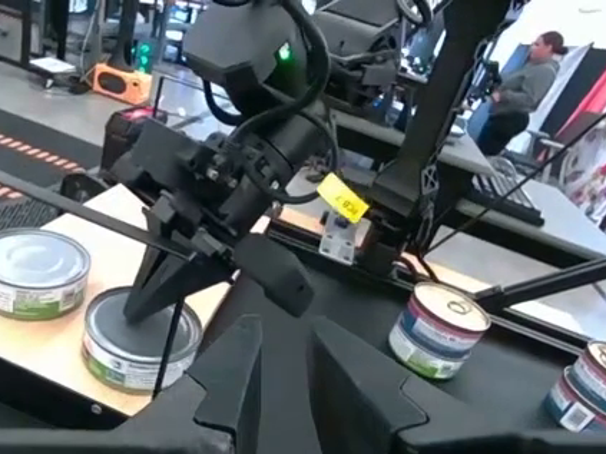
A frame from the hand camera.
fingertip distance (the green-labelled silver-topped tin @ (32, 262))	30.4 cm
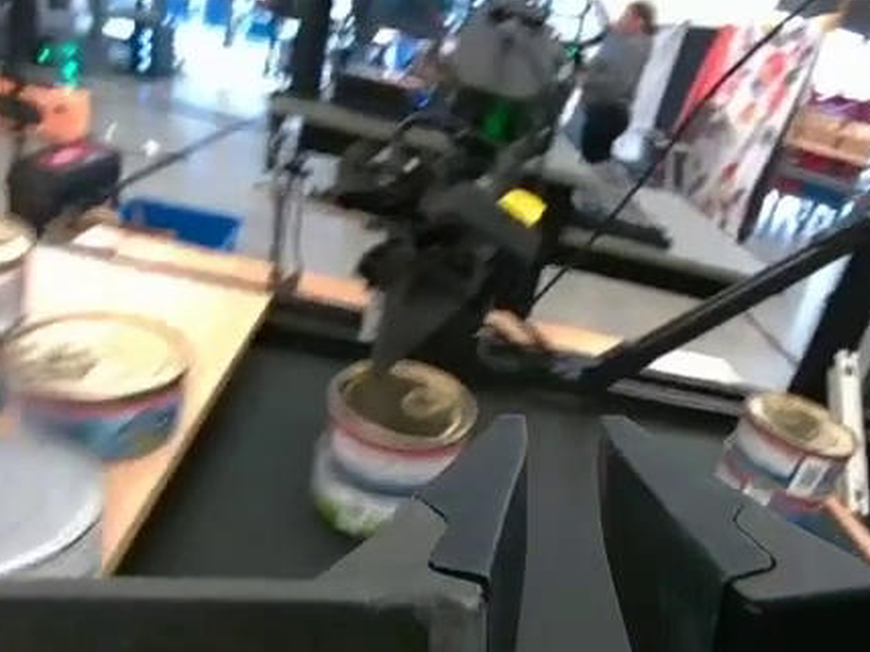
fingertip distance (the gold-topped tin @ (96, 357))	31.4 cm
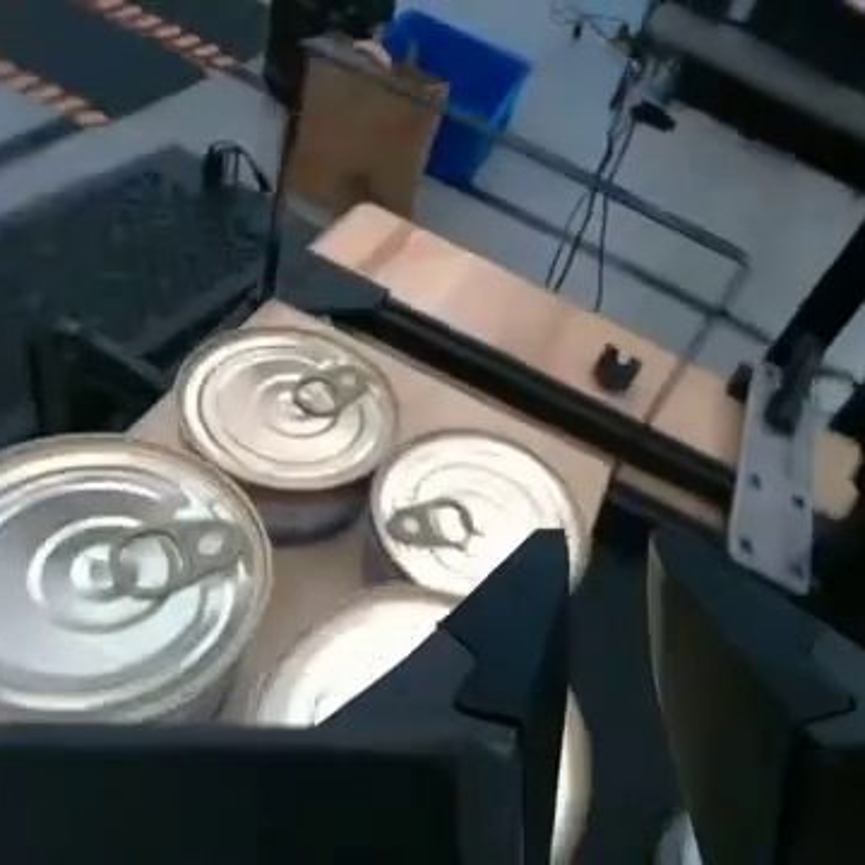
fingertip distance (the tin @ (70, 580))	14.7 cm
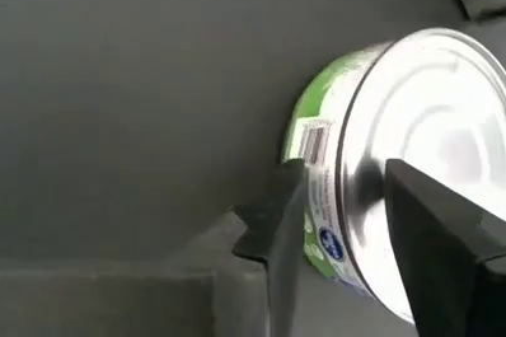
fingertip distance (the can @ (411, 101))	3.1 cm
